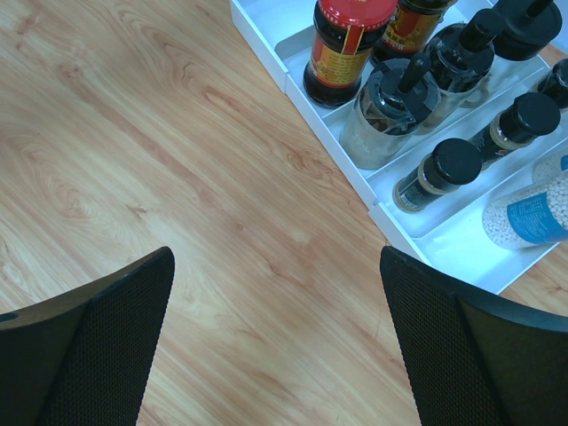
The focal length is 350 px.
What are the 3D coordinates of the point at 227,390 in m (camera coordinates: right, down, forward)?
(-0.051, 0.173, 0.331)

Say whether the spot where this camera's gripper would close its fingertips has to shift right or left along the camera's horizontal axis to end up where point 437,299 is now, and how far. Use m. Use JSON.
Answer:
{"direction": "right", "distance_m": 0.046}

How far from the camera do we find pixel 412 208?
360mm

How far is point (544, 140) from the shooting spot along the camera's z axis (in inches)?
15.88

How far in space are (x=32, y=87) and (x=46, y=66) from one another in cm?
3.1

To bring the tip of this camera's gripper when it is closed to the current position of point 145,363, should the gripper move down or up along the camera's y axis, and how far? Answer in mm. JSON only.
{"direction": "down", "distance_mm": 33}

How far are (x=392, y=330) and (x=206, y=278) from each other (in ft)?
0.652

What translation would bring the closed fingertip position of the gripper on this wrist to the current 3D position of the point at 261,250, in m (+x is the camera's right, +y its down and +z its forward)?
(-0.019, 0.021, 0.216)

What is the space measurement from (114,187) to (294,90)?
224 mm

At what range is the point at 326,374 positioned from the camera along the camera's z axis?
338 mm

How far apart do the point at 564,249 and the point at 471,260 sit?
10.9 centimetres

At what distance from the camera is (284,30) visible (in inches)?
16.91

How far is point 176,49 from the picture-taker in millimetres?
420

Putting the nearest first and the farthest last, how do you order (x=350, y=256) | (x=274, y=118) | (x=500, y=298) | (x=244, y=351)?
(x=500, y=298), (x=244, y=351), (x=350, y=256), (x=274, y=118)

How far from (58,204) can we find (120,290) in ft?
1.082

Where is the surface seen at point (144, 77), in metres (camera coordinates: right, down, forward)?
(-0.163, -0.160, 0.409)

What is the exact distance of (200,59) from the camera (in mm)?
418

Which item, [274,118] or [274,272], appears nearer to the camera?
[274,272]

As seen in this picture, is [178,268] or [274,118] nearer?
[178,268]

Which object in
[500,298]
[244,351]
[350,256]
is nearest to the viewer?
[500,298]

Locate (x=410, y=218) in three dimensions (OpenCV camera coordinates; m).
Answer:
(0.142, 0.008, 0.375)

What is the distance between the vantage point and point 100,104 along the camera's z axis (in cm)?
39.8

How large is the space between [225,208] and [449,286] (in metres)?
0.297

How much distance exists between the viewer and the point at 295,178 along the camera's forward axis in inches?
15.19

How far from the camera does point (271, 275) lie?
14.13 inches

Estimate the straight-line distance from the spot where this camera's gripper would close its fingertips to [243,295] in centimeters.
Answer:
21.7

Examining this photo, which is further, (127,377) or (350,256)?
(350,256)
